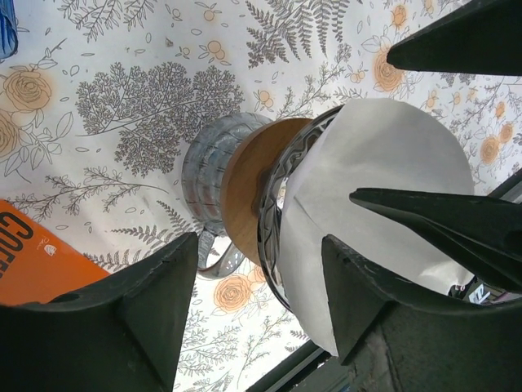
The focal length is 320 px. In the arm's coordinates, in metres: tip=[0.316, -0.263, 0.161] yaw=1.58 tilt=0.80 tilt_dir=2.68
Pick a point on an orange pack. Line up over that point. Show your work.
Orange pack: at (41, 269)
Spot straight below the gripper: (228, 220)
Error right in the picture ~ -0.107 m
Error up in the picture ~ -0.038 m
Picture right, in the arm's axes = (cos(yaw), sin(yaw)) = (cos(1.58), sin(1.58)) = (-0.009, 1.000)
Picture up, in the arm's axes = (-sin(yaw), cos(yaw)) = (-1.000, -0.009)
Move = error right * picture right + error up * picture up = -0.107 * (-0.009, 1.000) + (-0.038) * (-1.000, -0.009) = (0.039, -0.107) m
Goal = tip + move = (0.316, -0.263) + (0.039, -0.107) = (0.355, -0.370) m
Length of the move = sqrt(0.039**2 + (-0.107)**2) = 0.114 m
Lined up already (within 0.02 m)? 0.114 >= 0.02, so no
